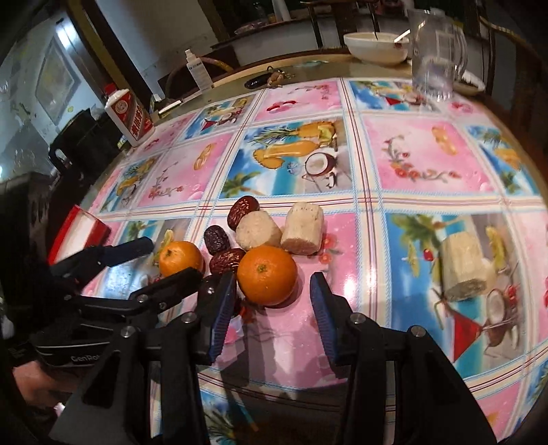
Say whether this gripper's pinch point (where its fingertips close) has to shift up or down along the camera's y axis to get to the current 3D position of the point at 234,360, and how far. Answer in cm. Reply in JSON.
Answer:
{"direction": "down", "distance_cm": 5.3}

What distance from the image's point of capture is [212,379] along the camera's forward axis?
0.112 m

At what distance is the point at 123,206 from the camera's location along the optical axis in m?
0.273

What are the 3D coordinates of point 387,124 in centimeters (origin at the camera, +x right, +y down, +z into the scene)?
(13.3, -11.6, 19.6)

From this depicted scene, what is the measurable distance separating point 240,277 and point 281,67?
559 mm

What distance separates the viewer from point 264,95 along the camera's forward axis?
331 mm

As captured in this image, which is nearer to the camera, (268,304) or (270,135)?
(268,304)

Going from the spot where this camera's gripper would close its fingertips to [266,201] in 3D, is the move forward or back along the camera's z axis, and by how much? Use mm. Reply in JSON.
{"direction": "forward", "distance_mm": 54}

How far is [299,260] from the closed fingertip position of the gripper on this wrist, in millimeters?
26

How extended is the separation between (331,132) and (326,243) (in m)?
0.136

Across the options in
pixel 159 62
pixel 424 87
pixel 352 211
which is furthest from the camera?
pixel 159 62

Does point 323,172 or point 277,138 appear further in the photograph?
point 277,138

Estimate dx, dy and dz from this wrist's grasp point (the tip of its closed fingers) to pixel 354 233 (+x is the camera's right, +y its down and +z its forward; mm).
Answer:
(57, -31, 12)

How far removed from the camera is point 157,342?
0.064 meters

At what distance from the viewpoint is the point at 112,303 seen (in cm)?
8.8

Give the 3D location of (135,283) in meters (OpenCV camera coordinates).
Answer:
(-0.141, 0.060, 0.178)

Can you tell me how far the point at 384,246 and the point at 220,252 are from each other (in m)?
0.117

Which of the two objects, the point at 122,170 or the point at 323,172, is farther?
the point at 122,170

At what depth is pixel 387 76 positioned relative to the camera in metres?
0.276

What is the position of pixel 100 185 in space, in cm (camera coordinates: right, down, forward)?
(-43.2, -10.2, 39.4)

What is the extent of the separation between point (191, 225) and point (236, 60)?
4.957 ft

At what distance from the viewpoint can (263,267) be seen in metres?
0.114

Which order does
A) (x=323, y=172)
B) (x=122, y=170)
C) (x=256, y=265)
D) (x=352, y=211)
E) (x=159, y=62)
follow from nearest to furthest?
(x=256, y=265)
(x=352, y=211)
(x=323, y=172)
(x=122, y=170)
(x=159, y=62)

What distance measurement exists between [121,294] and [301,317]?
0.191 metres

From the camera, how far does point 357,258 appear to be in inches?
5.14

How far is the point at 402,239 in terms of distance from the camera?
0.414 feet

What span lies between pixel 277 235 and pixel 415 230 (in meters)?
0.100
